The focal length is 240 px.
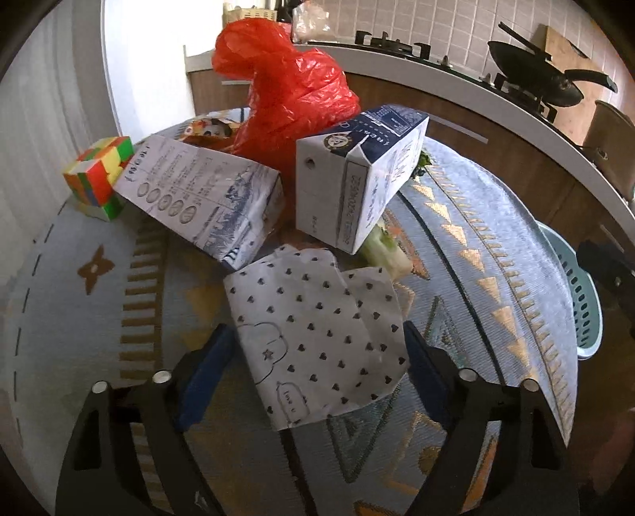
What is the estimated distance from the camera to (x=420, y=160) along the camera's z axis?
0.201 meters

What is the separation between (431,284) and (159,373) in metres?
0.157

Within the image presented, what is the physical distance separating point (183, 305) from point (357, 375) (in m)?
0.102

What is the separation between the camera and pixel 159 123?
1.600ft

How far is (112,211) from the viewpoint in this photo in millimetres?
151

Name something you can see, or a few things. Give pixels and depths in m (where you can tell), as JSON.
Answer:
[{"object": "red bag", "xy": [286, 91], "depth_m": 0.109}, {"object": "tilted blue-white carton", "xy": [357, 171], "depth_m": 0.092}, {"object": "dotted paper", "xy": [318, 334], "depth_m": 0.106}, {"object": "table", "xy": [60, 302]}, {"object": "basket", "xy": [584, 302]}, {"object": "pale vegetable stalk", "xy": [383, 248], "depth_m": 0.139}]

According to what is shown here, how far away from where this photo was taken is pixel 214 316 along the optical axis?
123 millimetres

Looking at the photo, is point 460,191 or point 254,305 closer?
point 254,305

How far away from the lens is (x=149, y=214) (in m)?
0.121

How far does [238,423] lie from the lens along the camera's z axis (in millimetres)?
92

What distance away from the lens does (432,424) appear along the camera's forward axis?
0.315 feet

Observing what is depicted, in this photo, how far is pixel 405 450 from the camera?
8.8cm

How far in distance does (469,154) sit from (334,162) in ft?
1.419

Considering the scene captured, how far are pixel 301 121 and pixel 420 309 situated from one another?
0.130 meters

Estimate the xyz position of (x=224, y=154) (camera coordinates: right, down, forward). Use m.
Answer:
(-0.053, -0.061, 0.122)

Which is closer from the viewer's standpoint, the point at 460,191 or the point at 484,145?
the point at 460,191

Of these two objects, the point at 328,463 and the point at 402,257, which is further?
the point at 402,257

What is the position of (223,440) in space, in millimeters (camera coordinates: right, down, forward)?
(-44, 83, 85)
